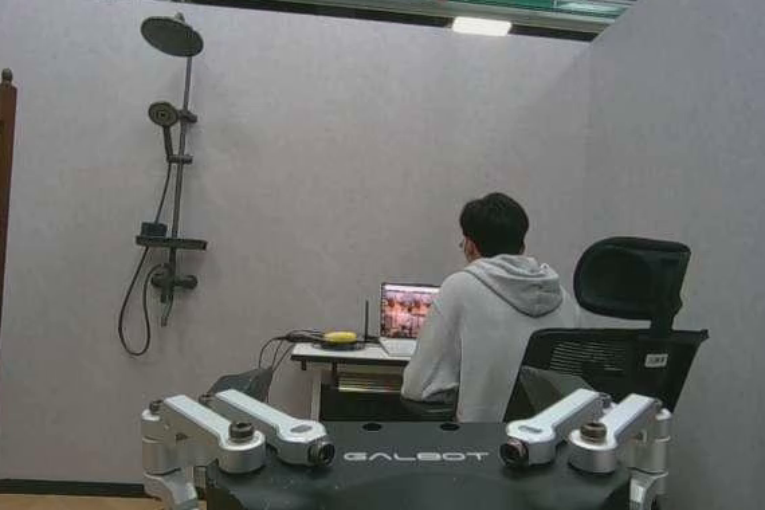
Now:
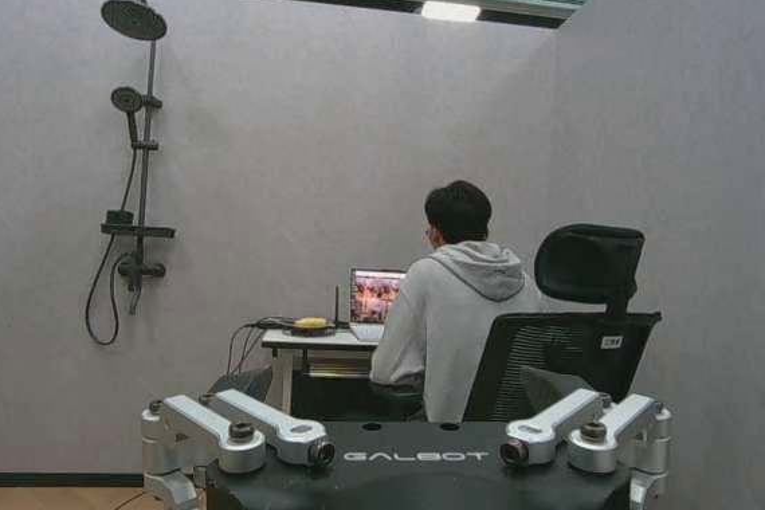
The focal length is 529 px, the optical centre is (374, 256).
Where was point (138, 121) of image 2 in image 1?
[174, 135]
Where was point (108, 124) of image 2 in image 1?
[144, 138]
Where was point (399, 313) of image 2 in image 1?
[432, 327]
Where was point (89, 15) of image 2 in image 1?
[129, 33]
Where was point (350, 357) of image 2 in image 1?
[382, 372]
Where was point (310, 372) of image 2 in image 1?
[339, 386]
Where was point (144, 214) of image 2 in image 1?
[177, 226]
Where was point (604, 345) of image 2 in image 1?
[648, 363]
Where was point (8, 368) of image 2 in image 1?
[44, 376]
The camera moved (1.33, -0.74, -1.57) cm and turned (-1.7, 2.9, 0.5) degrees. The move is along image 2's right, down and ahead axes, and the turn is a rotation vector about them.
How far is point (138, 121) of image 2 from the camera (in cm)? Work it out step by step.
Same point in image 1: (174, 135)
Lens distortion: small
With the camera's turn undone = (174, 135) rotated by (1.7, -2.9, -0.5) degrees = (140, 118)
Shift in y = 118 - 121 = -3 px, too small to triangulate
Estimated depth ≈ 217.3 cm
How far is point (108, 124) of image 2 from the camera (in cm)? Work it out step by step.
Same point in image 1: (144, 138)
Lens distortion: small
With the camera's turn undone = (144, 138) rotated by (1.7, -2.9, -0.5) degrees = (108, 121)
Shift in y = 121 - 124 = -3 px, too small to triangulate
Estimated depth ≈ 216.6 cm
